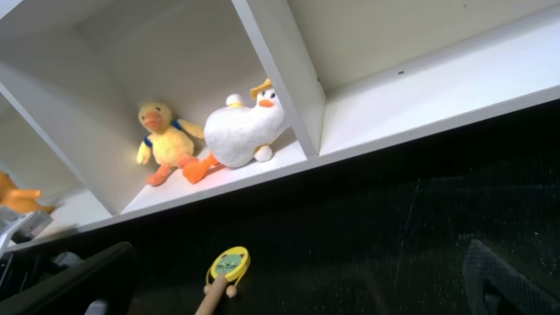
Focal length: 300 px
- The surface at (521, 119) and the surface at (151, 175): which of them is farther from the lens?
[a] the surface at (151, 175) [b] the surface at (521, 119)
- [a]
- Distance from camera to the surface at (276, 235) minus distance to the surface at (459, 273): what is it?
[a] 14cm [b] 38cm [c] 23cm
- [a]
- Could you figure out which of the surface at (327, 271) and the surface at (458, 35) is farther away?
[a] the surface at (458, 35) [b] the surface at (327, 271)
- [a]
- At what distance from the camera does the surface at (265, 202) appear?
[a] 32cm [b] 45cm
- [b]
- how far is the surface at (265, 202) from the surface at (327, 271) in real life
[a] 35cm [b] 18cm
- [b]
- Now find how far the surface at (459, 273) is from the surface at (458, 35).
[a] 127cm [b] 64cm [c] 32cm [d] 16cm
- [c]
